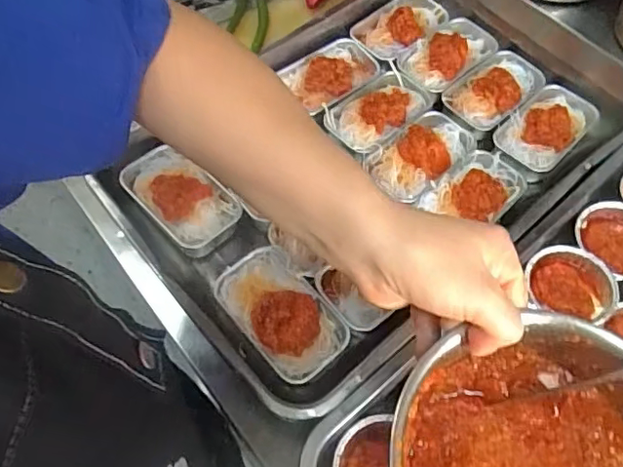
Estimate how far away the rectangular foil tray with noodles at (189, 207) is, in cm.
56.2
